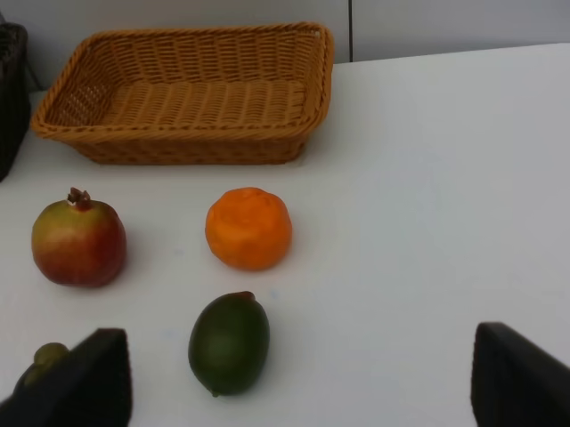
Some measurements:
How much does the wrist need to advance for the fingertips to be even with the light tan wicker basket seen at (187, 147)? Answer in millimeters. roughly 418 mm
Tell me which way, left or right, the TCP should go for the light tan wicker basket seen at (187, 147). left
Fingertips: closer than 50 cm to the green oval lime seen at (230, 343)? yes
